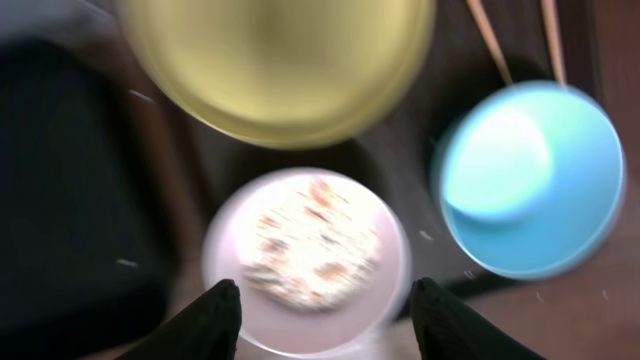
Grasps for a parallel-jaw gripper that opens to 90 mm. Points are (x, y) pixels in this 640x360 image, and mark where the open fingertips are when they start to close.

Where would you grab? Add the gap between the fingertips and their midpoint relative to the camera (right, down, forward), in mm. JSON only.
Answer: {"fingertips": [[491, 193], [527, 77]], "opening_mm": 85, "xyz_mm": [133, -31, 231]}

